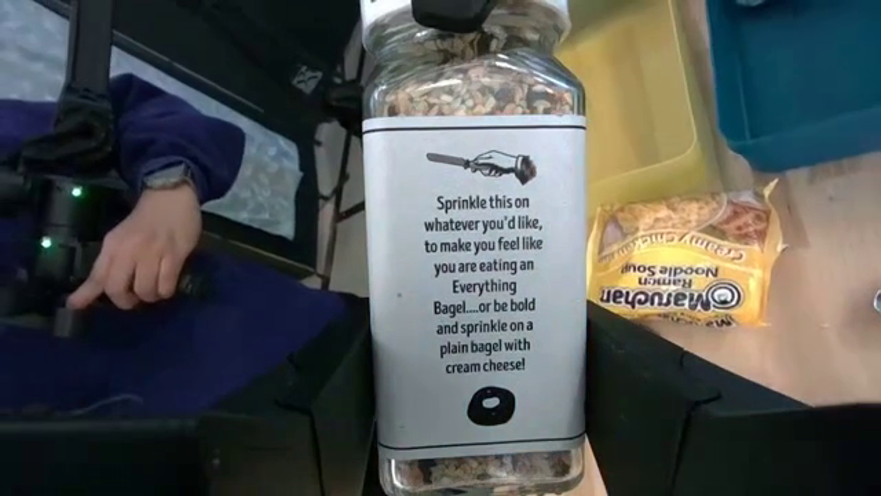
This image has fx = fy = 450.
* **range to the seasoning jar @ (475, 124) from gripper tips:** 2in
